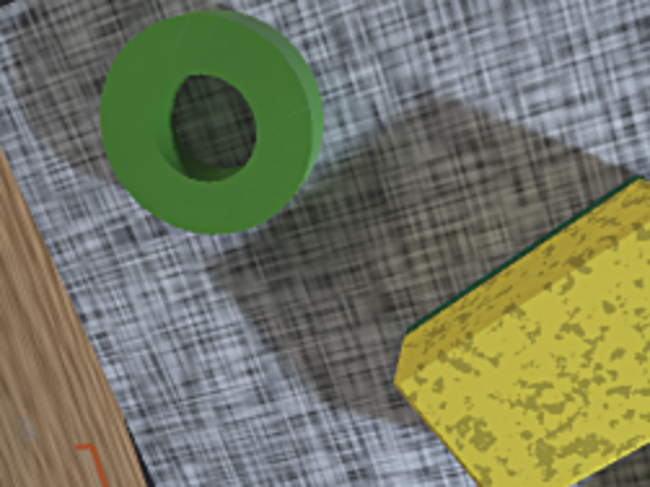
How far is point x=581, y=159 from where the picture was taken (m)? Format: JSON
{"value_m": 0.279}

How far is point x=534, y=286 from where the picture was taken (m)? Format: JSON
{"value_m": 0.254}

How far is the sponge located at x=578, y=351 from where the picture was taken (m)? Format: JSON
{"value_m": 0.255}

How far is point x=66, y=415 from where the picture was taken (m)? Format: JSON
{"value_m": 0.340}

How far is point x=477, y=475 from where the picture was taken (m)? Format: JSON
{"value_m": 0.272}

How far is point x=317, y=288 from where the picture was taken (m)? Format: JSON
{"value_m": 0.306}

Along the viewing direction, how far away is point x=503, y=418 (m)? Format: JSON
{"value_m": 0.265}

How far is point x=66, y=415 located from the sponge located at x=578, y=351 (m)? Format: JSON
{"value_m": 0.191}

